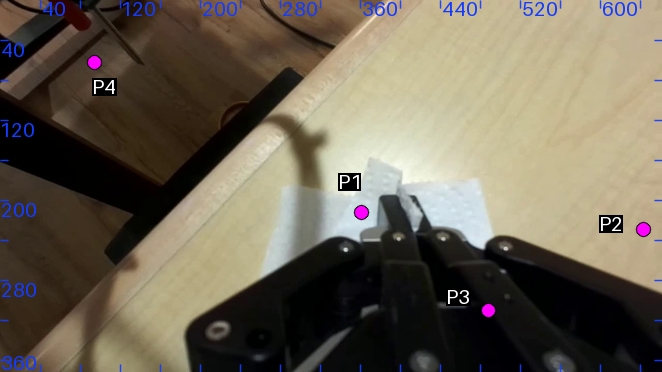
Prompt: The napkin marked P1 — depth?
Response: 17.8cm

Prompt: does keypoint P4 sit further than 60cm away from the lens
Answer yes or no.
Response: Yes

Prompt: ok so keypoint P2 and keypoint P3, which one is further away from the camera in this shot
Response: Keypoint P2

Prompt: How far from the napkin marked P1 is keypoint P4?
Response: 136.2cm

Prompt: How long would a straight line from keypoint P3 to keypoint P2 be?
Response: 13.5cm

